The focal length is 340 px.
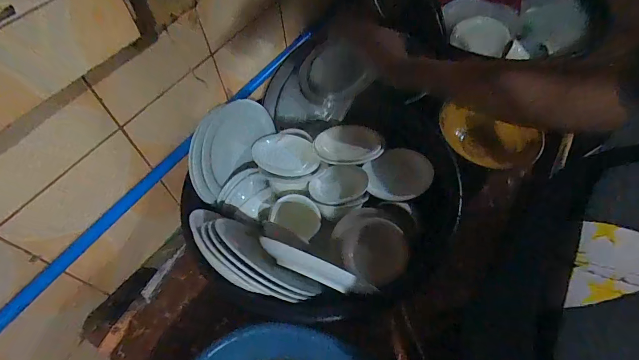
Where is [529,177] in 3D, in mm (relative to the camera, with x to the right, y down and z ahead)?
(411, -6, 674)

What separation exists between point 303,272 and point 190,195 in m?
0.265

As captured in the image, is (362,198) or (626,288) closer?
(626,288)

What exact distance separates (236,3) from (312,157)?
1.026 feet

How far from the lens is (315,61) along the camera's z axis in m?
0.663

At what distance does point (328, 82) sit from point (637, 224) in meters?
0.578

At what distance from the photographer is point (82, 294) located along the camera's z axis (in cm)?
70.5

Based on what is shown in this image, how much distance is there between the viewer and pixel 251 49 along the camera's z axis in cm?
67.6

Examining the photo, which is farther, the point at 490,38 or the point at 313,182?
the point at 490,38

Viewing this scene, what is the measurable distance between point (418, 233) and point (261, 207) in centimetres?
29.1

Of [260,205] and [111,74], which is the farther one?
[260,205]

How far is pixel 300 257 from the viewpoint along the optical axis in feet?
1.534

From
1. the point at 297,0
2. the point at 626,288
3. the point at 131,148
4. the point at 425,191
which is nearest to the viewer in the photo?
the point at 626,288

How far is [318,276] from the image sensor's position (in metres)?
0.478

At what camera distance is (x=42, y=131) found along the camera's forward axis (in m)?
0.467

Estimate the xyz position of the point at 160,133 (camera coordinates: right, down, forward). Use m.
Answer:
(-0.267, -0.077, 0.578)

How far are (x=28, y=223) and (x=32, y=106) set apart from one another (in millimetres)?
182

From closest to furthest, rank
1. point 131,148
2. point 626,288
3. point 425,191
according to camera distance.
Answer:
1. point 626,288
2. point 131,148
3. point 425,191

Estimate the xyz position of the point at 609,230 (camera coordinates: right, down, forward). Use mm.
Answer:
(169, 29, 201)

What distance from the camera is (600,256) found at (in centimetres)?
20.1

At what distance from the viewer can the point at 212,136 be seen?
63.4 cm

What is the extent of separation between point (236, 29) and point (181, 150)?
9.63 inches

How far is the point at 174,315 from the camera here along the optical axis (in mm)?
618
